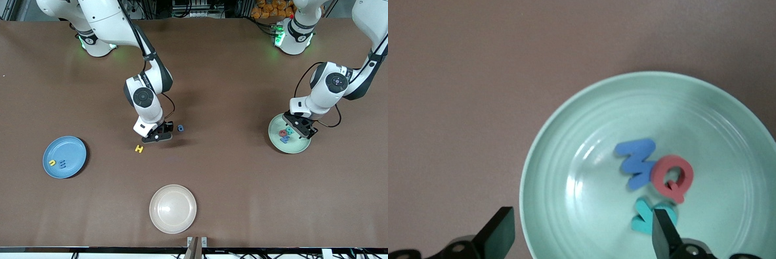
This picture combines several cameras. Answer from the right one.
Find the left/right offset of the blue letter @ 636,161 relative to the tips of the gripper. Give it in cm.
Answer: I'd say 3.9 centimetres right.
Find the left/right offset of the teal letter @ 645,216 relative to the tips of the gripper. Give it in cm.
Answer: I'd say 4.7 centimetres right.
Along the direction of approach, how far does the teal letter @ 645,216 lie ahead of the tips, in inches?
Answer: Something like 1.6 inches.
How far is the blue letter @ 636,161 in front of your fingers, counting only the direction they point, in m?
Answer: About 0.042 metres, forward only.
